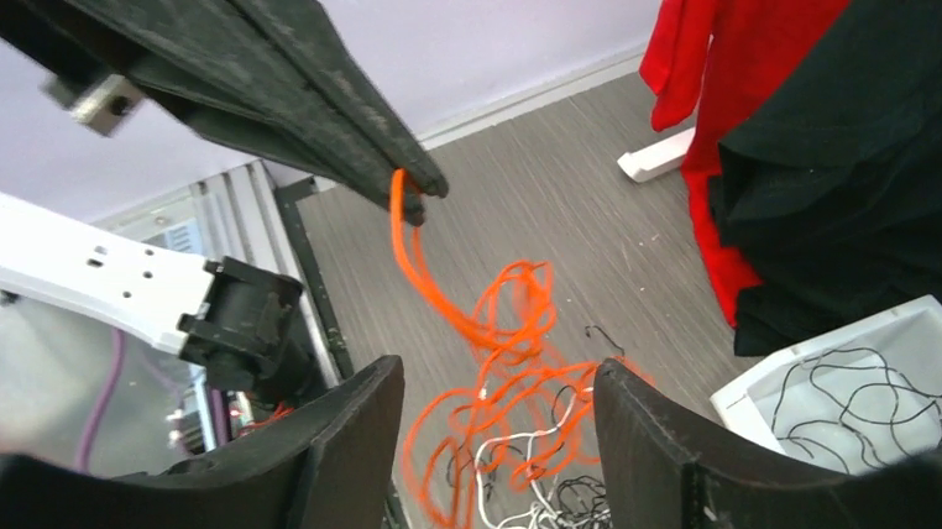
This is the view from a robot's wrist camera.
> Give me the depth of the white bin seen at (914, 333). [m]
roughly 0.416 m
> Lateral offset, tool tip to the white bin, in m?
0.325 m right
